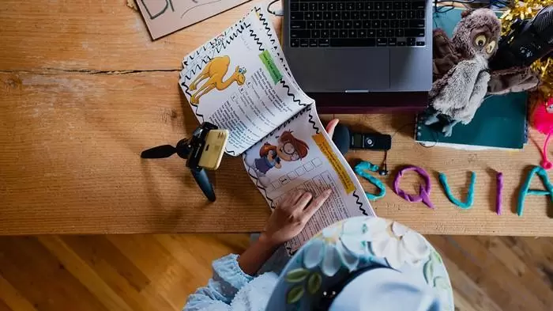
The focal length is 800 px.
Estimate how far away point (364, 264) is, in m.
1.073
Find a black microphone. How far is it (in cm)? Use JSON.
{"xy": [359, 140], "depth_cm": 166.1}
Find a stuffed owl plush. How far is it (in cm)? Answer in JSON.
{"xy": [461, 69], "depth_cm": 155.7}
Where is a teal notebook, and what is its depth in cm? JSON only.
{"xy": [487, 118], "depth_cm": 166.8}
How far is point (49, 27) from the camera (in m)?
1.716
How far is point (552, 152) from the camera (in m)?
1.665
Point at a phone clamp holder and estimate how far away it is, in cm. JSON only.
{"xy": [189, 155], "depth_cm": 159.1}
